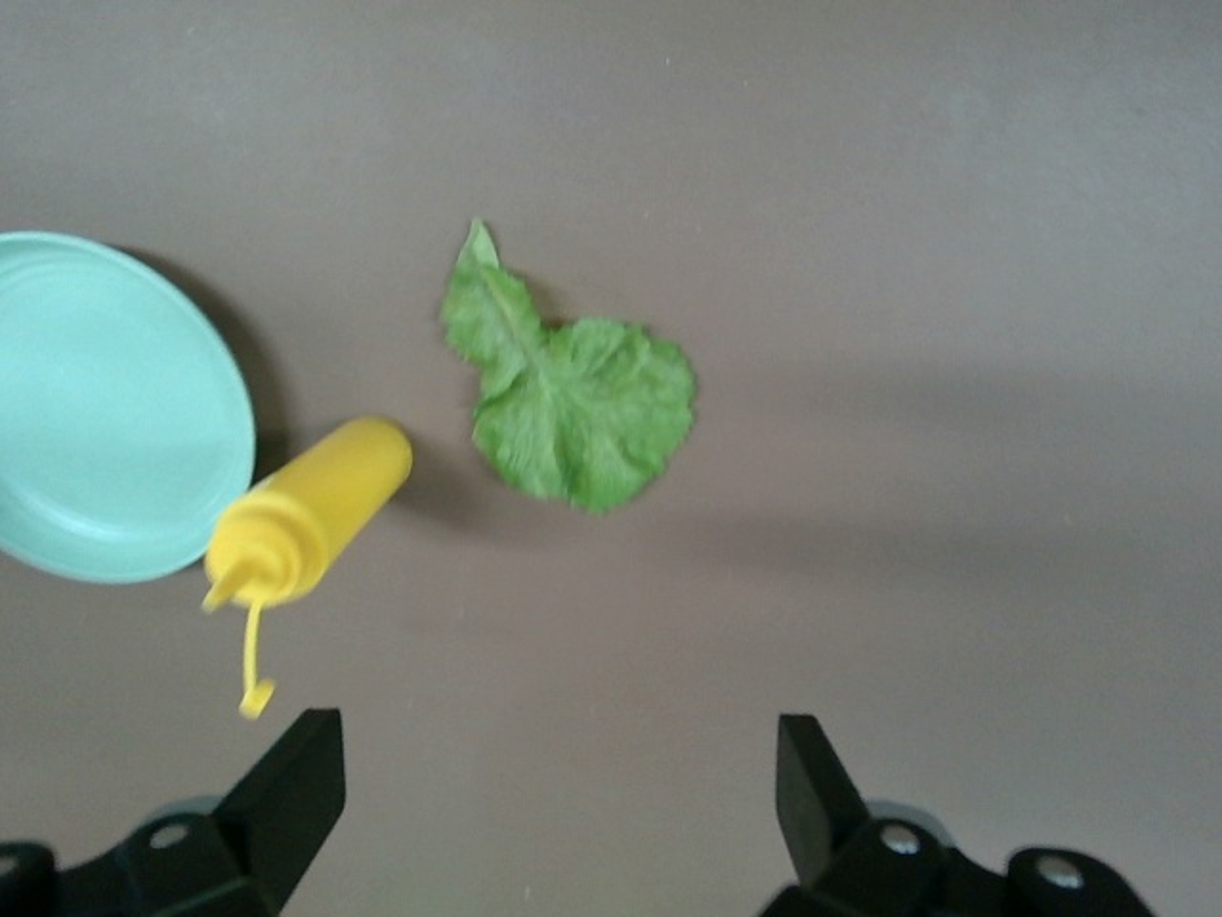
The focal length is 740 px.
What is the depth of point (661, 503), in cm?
43.8
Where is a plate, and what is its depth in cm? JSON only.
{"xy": [98, 413], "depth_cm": 42.5}
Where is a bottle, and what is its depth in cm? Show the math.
Pixel: (304, 516)
Edges: (225, 512), (326, 574)
Size in the image = √((326 - 225)² + (574 - 512)²) = 119 px
True size ≈ 4.6 cm
Distance = focal length · true size / size in the image = 740 · 4.6 / 119 = 28.6 cm
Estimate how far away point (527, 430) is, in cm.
40.8
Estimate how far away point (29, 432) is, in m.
0.428
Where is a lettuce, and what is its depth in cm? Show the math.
Pixel: (571, 394)
Edges: (439, 318), (666, 462)
Size in the image = √((666 - 439)² + (462 - 318)²) = 269 px
True size ≈ 15.0 cm
Distance = focal length · true size / size in the image = 740 · 15.0 / 269 = 41.3 cm
